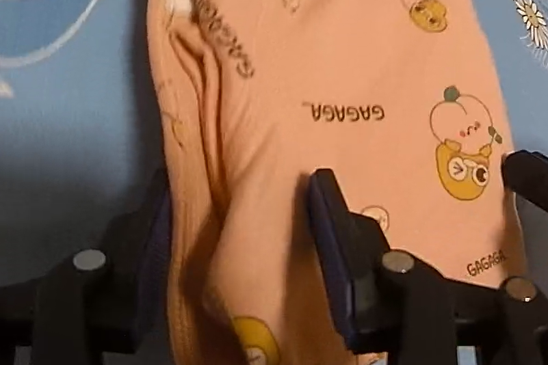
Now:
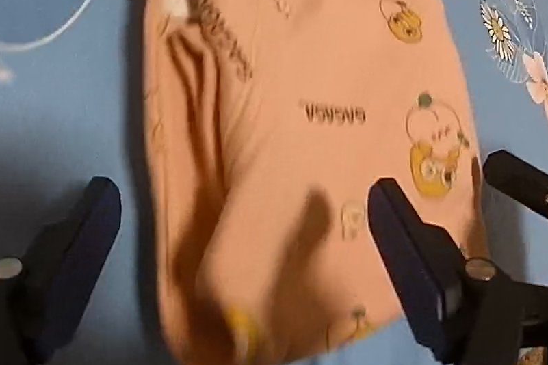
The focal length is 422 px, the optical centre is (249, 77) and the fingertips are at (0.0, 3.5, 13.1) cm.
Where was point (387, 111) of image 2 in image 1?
[408, 107]
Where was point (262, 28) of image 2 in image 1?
[265, 24]
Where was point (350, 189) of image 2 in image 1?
[367, 193]
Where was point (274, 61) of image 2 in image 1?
[278, 58]
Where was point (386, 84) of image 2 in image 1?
[407, 78]
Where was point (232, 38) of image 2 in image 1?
[232, 35]
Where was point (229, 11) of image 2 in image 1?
[228, 7]
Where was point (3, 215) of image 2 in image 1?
[5, 230]
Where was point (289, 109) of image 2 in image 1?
[295, 108]
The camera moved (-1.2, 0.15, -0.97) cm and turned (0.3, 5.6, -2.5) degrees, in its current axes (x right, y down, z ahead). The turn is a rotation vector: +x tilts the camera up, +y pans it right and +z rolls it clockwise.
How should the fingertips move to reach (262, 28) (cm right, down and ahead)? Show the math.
Match in image 1: (265, 24)
Lens distortion: small
Corrected for the turn = (265, 24) rotated by (-0.3, -5.6, 2.5) degrees = (226, 26)
Parallax in x = 226 − 262 = -36 px
Pixels from centre = 226 − 249 = -23 px
Depth = (focal length × move right − pixels from centre × move ahead) / parallax = (422 × (-1.2) − (-23) × (-0.97)) / (-36) = (-506.4 − 22.31) / (-36) = -528.71 / (-36) = 14.7 cm
Right of the camera = (x − centre x) × depth / focal length = (262 − 249) × 14.7 / 422 = 0.5 cm
Down from the camera = (y − centre y) × depth / focal length = (28 − 77) × 14.7 / 422 = -1.7 cm
Offset = (right, down, depth) − fingertips = (0.5, -1.7, 14.7) − (0.0, 3.5, 13.1) = (0.5, -5.2, 1.6) cm
Between the fingers? no
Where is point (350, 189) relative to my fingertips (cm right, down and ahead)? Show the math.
Match in image 1: (367, 193)
Lens distortion: small
Corrected for the turn = (367, 193) rotated by (-0.3, -5.6, 2.5) degrees = (319, 197)
Parallax in x = 319 − 350 = -31 px
Pixels from centre = 319 − 249 = 70 px
Depth = (focal length × move right − pixels from centre × move ahead) / parallax = (422 × (-1.2) − 70 × (-0.97)) / (-31) = (-506.4 − (-67.9)) / (-31) = -438.5 / (-31) = 14.1 cm
Right of the camera ≈ 3.6 cm
Down from the camera ≈ 3.9 cm
Offset = (right, down, depth) − fingertips = (3.6, 3.9, 14.1) − (0.0, 3.5, 13.1) = (3.6, 0.4, 1.0) cm
Between the fingers? maybe
